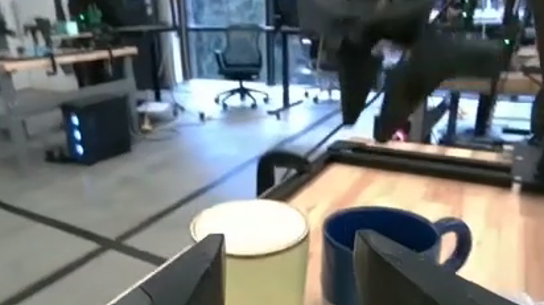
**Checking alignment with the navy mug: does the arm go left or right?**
Right

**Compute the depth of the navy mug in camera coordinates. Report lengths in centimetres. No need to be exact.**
42 cm

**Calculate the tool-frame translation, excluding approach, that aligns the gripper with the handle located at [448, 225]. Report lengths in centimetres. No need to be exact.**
Right: 18 cm; down: 13 cm

